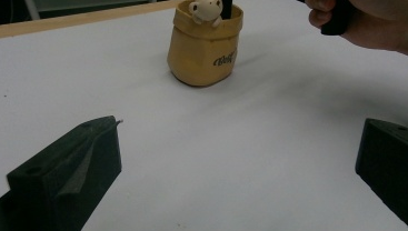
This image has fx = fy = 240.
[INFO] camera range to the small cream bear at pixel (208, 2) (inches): 8.5
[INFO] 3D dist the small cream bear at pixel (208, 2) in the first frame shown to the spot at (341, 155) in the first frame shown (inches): 7.5
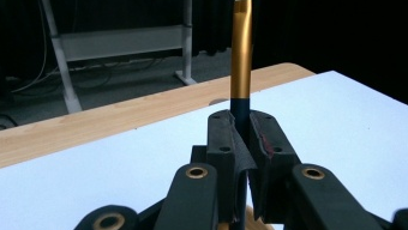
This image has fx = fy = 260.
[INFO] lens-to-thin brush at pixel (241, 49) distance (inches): 4.4
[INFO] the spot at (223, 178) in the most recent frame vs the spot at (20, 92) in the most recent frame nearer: spot at (223, 178) in the most recent frame
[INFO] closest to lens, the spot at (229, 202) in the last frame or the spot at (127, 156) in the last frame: spot at (229, 202) in the last frame
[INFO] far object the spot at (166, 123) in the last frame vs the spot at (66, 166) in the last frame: spot at (166, 123) in the last frame
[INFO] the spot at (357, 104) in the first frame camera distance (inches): 11.3
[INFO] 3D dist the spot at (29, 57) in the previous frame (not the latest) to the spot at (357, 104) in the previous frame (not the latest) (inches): 15.9
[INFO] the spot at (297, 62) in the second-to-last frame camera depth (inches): 13.9
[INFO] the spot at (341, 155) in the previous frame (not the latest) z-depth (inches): 8.8
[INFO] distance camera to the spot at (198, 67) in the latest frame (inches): 85.2
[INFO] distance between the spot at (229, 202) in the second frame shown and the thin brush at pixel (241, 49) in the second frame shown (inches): 2.6
